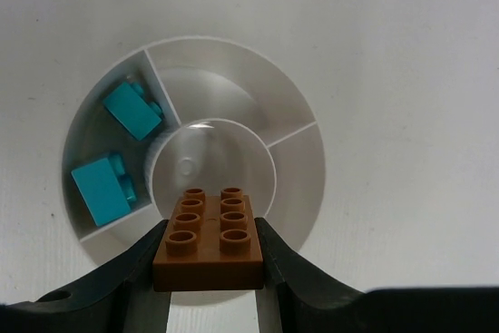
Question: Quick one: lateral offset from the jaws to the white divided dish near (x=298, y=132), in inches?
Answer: Something like 1.9 inches to the right.

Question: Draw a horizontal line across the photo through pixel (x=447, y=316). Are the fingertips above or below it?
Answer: The fingertips appear above pixel (x=447, y=316) in the photo.

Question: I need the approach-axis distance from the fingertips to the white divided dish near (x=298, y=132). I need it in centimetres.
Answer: Something like 8.1 centimetres.

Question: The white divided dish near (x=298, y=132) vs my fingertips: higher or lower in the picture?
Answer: The white divided dish near (x=298, y=132) is higher in the picture.

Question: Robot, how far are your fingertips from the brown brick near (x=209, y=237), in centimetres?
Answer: The fingertips are 2.6 centimetres from the brown brick near (x=209, y=237).

